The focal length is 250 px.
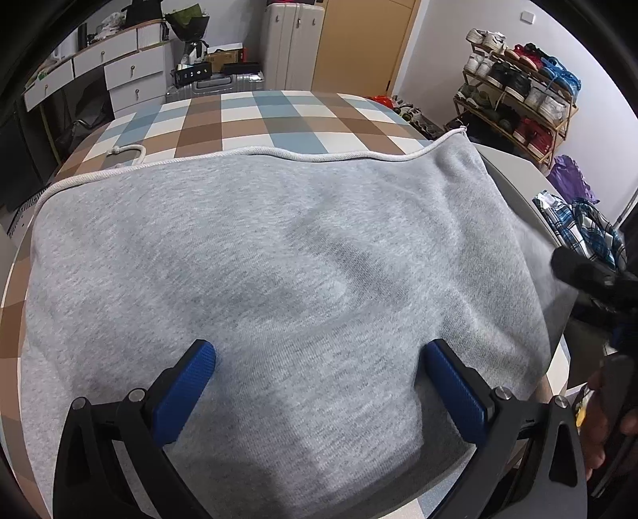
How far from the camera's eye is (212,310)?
10.4cm

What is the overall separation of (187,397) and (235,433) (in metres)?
0.024

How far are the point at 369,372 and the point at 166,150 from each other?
314mm

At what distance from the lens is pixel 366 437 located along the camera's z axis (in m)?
0.081

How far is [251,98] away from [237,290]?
15.98 inches

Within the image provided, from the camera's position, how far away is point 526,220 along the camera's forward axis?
23.0 cm

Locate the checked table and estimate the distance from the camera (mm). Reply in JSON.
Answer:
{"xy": [255, 120], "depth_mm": 287}

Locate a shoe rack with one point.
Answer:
[518,92]

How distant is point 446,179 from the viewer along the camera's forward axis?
196 mm

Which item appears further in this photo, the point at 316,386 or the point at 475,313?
the point at 475,313

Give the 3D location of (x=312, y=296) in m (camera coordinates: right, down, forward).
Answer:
(-0.003, 0.011, 0.108)

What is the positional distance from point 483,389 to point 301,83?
1.488 meters

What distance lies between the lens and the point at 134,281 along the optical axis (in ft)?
0.332

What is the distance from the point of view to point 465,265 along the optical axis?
13.9 centimetres

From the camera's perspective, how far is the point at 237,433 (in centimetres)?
7.7

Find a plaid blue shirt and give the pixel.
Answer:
(582,228)

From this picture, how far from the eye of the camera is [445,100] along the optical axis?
1291 millimetres

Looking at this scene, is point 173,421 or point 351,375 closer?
point 173,421

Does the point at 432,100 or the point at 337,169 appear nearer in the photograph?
the point at 337,169

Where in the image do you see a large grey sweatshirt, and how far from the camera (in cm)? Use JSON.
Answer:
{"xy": [279, 272], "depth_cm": 11.0}

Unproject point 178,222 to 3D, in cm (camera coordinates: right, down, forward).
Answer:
(-7.5, -2.7, 11.3)
